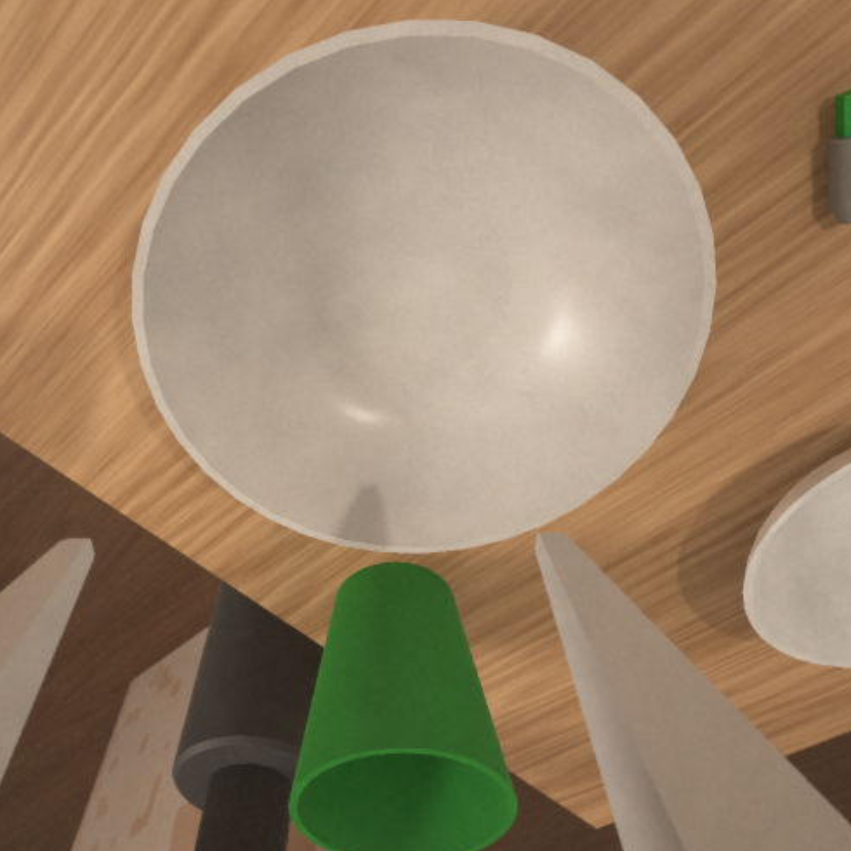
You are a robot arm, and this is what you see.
Along the gripper's own axes, the bowl at (424, 285) is offset from the fingertips by 0.03 m to the right, 0.02 m up and 0.10 m forward.
The cup at (400, 705) lies ahead of the gripper tips, along the gripper axis, by 0.04 m.
In the wrist view, the vertical jog that puts the tool tip in line with the cup at (400, 705) is 0.11 m down.
Relative to my fingers, the cup at (400, 705) is on my right.
With the gripper as reference, the point at (198, 799) sits to the left.
Measured left/right from the fingertips, the point at (514, 398) sits 0.07 m to the right.
